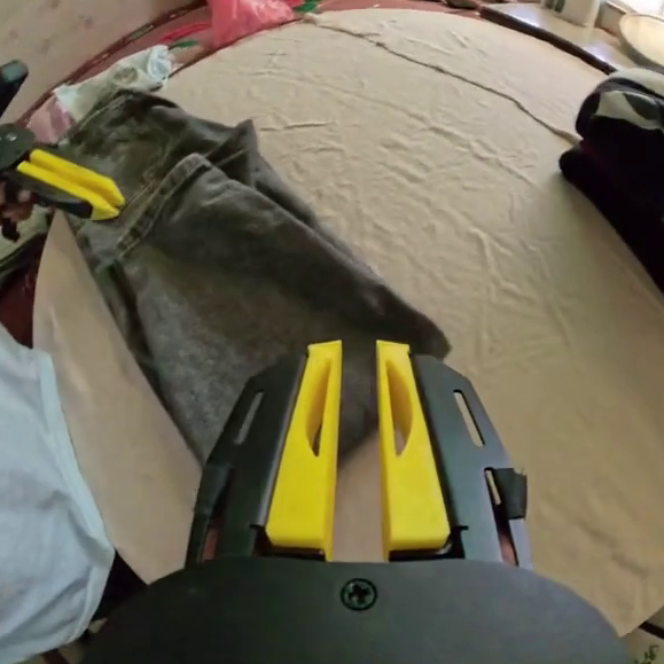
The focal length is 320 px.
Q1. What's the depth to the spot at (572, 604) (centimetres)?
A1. It's roughly 3.4cm from the lens.

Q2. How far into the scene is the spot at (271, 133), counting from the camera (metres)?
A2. Maybe 0.384m.

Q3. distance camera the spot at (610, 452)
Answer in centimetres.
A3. Roughly 19.9cm.

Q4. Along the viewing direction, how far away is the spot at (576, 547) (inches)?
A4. Its depth is about 7.1in.

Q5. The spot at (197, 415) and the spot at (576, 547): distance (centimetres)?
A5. About 33.3cm apart.

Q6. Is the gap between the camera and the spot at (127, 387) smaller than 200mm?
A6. no

